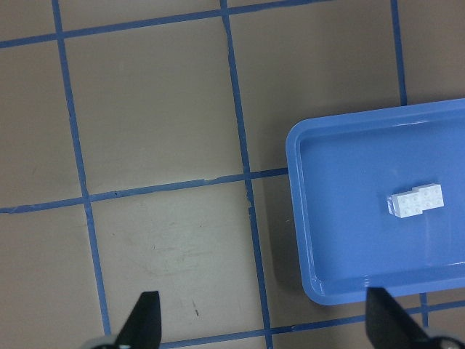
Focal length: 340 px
For a two-finger grasp, how wide is one of the blocks?
=> 0.038 m.
Could you estimate how far the tray is from the camera?
=> 0.470 m.
